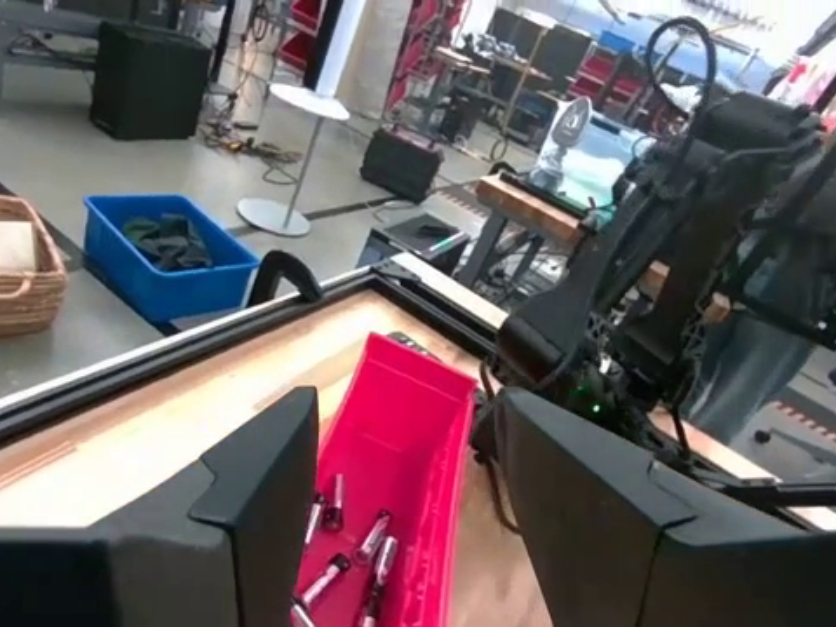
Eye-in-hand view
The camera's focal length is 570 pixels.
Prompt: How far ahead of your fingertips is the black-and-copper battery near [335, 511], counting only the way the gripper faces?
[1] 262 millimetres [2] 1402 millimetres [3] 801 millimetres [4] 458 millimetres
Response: [1]

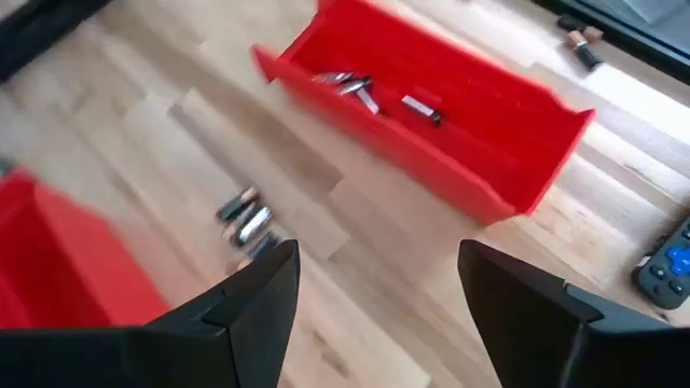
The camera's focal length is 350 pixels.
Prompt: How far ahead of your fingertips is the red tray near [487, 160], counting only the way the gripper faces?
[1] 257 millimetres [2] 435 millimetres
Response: [1]

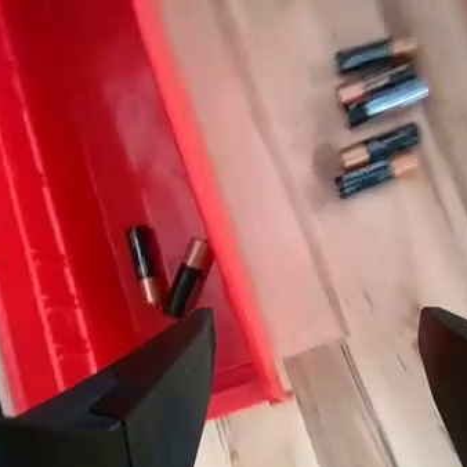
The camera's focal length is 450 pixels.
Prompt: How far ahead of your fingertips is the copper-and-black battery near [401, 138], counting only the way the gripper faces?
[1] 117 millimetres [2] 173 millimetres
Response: [2]

